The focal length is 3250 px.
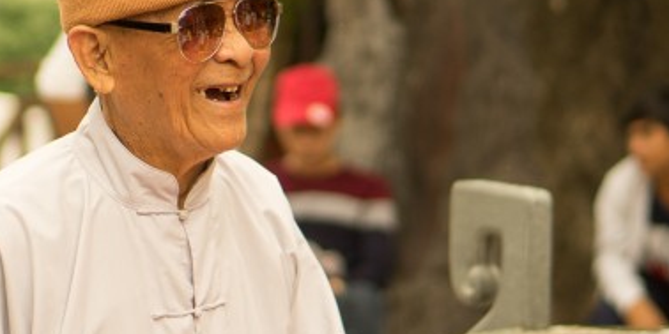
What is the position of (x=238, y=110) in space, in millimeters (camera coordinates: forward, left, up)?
(5043, 150, 88)

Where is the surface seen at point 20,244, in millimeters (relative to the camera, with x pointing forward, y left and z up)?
(4797, 463, -115)

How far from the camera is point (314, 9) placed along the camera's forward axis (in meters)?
18.2

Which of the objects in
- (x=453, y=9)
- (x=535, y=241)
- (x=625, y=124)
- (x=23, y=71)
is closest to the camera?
(x=535, y=241)

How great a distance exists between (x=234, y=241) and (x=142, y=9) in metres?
0.52

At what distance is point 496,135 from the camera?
14.8 m

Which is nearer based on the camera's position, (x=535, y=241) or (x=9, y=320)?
(x=9, y=320)

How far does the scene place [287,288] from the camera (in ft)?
17.6

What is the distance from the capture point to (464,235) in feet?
28.2

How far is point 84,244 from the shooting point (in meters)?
4.90

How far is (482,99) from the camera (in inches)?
585

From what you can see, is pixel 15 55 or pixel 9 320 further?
pixel 15 55

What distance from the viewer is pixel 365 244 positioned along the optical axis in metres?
11.5

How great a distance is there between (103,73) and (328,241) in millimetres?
6535

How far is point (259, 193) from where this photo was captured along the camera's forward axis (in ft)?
17.7

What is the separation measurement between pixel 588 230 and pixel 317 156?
11.9 feet

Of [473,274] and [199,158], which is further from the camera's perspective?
[473,274]

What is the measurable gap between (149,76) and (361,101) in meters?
11.0

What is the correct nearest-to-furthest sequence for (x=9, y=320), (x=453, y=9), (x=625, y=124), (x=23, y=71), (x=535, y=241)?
(x=9, y=320)
(x=535, y=241)
(x=625, y=124)
(x=453, y=9)
(x=23, y=71)

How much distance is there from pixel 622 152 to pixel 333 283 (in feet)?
12.8

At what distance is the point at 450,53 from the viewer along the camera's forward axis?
14.9 m

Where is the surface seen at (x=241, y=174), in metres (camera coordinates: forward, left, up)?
(5.39, 0.15, -0.01)

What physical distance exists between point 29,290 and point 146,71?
0.41 m
